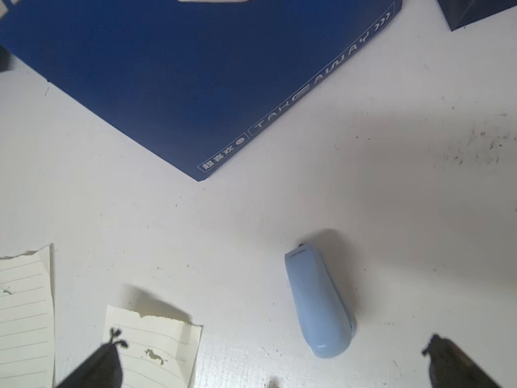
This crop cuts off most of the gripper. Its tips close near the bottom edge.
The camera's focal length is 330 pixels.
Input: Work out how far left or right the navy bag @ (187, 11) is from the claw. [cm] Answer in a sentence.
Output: The TCP must translate sideways to align with the navy bag @ (187, 11), by 4.0 cm left.
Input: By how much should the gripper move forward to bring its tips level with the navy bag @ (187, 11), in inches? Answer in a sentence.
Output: The along-axis distance from the fingertips to the navy bag @ (187, 11) works out to 4.2 in.
